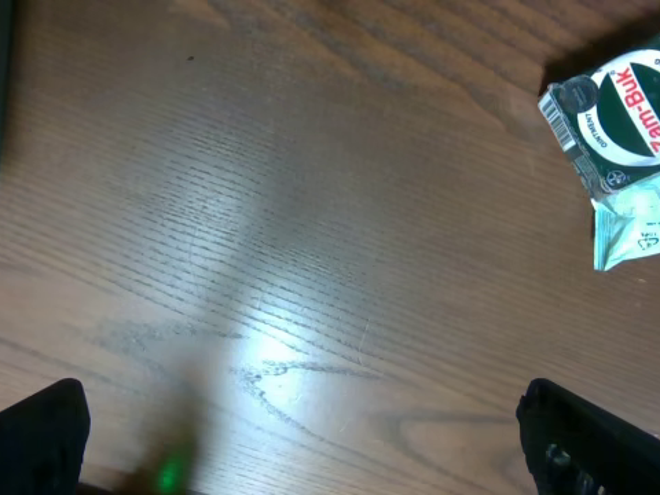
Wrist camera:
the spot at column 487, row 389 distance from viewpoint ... 32.9 cm
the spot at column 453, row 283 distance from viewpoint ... 29.5 cm
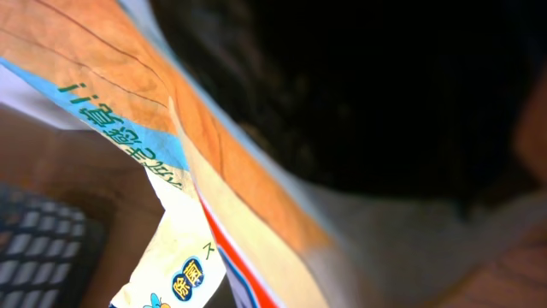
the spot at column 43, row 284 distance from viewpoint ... 38.9 cm
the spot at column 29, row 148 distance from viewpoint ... 73.1 cm
